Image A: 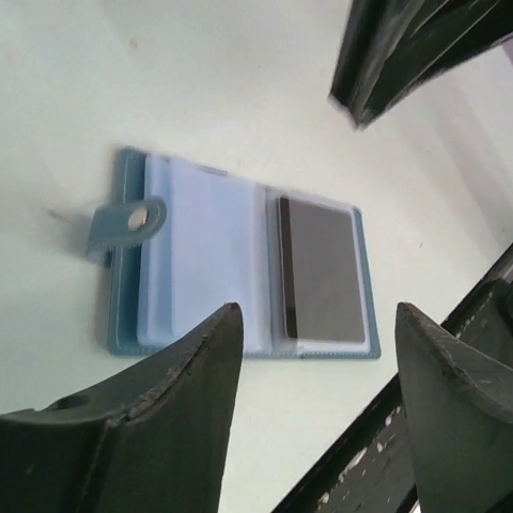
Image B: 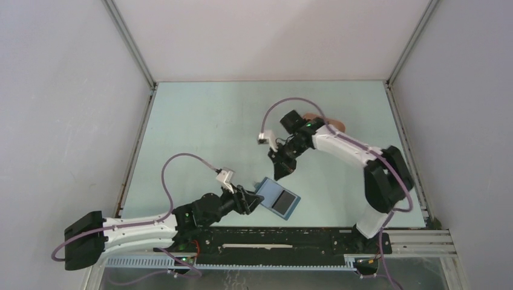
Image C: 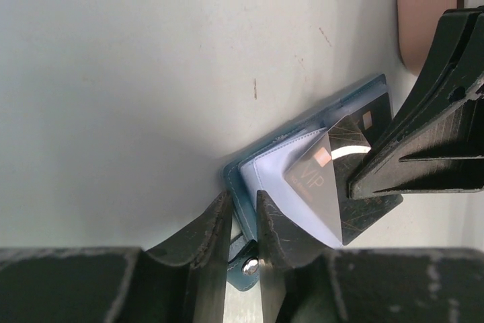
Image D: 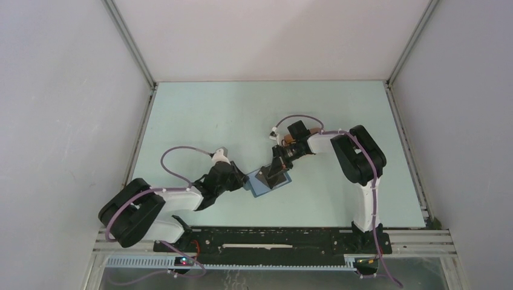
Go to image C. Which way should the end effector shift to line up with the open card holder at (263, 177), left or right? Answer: Right
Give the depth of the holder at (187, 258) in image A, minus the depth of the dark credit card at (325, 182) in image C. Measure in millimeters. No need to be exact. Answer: 45 mm
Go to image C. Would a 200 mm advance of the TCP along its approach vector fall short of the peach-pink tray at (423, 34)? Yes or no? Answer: No
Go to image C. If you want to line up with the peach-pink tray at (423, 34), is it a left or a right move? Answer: Right
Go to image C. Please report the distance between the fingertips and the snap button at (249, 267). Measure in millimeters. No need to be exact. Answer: 41 mm
